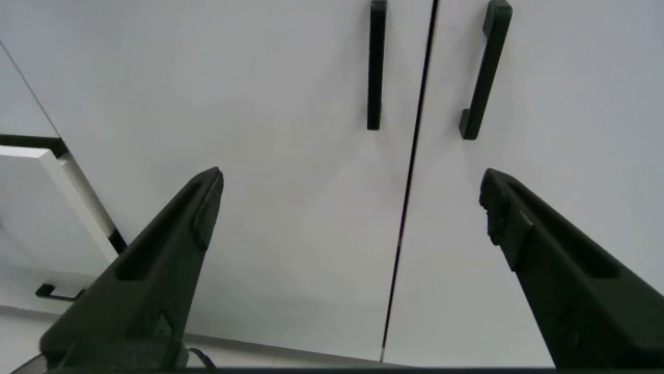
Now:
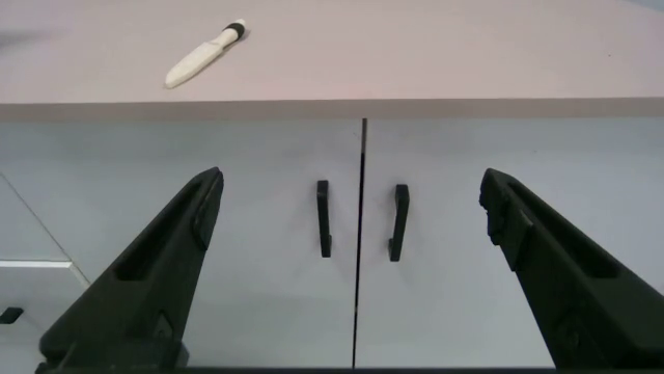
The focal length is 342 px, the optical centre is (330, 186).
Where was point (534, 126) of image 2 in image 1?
out of view
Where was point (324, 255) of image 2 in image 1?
[370, 127]
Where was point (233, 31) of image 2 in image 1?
out of view
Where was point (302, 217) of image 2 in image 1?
[345, 69]
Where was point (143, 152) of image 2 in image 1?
out of view
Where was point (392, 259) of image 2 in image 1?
[466, 137]
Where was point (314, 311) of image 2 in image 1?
[348, 233]
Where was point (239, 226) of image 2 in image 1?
[260, 90]
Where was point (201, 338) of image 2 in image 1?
[209, 268]
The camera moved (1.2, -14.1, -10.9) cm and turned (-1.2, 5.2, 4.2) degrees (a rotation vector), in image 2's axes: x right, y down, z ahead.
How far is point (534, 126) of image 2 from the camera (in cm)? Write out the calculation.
In image 1: out of view, so can't triangulate
Estimated depth ≈ 30.7 cm
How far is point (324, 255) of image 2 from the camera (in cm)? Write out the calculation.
In image 1: (370, 127)
Lens distortion: small
Without the rotation = (370, 127) rotated by (1.2, -5.2, -4.2) degrees = (334, 118)
Disparity in y = 118 - 255 = -137 px
Pixels from centre = 118 - 186 = -68 px
Depth = (focal length · move down - pixels from centre · move ahead) / disparity = (342 · (-14.1) - (-68) · (-10.9)) / (-137) = (-4822.2 - 741.2) / (-137) = -5563.4 / (-137) = 40.6 cm
